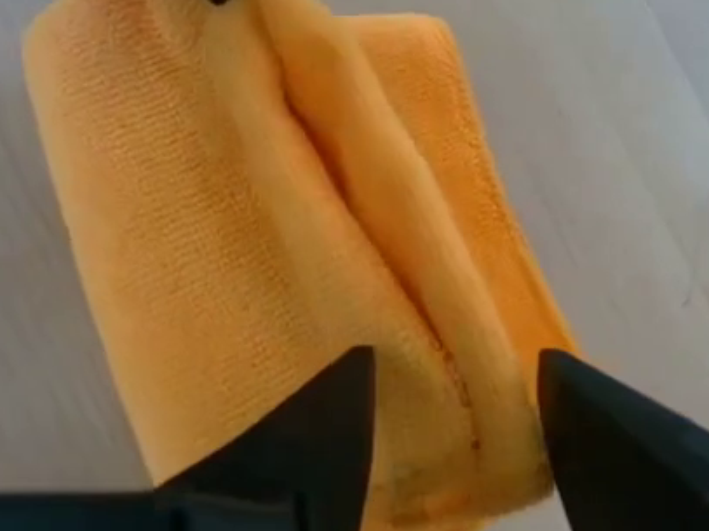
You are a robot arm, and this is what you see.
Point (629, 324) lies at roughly 19 centimeters from the camera.
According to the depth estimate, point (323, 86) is 12 centimeters from the camera.
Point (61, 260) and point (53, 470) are 5 centimeters apart.
